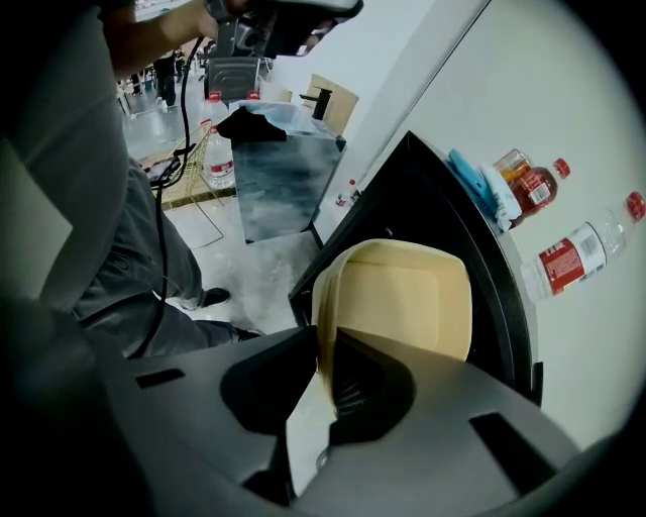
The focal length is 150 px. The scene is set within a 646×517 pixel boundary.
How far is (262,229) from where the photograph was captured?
0.993 meters

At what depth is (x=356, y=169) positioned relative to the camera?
81.4 centimetres

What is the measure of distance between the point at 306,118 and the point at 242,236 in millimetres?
890

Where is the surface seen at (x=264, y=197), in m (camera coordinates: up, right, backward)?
(0.313, -0.310, -0.742)

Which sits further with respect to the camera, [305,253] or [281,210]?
[305,253]

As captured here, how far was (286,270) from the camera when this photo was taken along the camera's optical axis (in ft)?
3.555

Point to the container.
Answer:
(404, 294)

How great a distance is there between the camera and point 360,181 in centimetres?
92.4

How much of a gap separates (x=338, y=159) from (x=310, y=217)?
497 mm

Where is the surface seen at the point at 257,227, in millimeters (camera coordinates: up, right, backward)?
(194, -437, -952)

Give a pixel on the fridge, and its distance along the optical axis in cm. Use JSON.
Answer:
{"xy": [434, 193], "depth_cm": 14.3}

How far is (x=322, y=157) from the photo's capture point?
65.9 cm

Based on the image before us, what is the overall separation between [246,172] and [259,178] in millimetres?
71

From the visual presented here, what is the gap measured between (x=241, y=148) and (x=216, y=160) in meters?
0.672

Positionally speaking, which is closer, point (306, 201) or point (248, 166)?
point (248, 166)

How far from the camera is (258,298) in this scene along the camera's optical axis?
37.13 inches

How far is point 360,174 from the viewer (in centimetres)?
86.1

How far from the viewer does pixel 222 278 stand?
0.909 metres

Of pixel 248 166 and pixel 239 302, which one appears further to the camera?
pixel 239 302
